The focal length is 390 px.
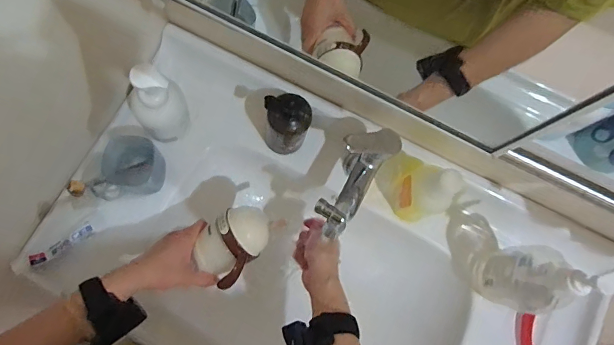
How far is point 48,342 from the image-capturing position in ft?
1.30

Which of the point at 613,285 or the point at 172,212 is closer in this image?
the point at 613,285

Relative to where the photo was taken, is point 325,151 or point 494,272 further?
point 325,151

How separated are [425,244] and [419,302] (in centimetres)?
9.3

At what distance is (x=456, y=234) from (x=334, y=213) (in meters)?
0.27

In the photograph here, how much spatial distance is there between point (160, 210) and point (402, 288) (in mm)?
424

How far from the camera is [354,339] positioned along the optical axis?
48.8 cm

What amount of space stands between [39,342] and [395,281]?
52.5cm

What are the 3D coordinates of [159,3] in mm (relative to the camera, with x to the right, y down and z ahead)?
(-174, -199, 435)

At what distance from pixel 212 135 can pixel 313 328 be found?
1.151 ft

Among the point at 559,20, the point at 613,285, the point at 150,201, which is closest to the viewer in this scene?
the point at 613,285

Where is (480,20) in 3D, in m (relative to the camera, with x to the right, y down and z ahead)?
(0.275, -0.247, 0.661)

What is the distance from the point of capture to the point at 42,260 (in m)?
0.56

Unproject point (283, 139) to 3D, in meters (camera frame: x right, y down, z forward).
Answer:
(-0.039, -0.052, 0.612)

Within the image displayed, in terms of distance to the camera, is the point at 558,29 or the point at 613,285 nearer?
the point at 613,285

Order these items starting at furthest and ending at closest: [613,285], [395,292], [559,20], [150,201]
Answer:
[395,292] > [150,201] > [559,20] > [613,285]

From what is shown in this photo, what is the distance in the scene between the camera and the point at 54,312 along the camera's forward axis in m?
0.42

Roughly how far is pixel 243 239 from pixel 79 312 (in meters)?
0.21

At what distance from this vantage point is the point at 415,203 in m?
0.58

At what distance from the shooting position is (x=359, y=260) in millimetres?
725

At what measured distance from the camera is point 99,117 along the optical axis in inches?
23.14

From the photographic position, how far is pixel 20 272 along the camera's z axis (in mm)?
546

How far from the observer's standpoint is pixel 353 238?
729 millimetres
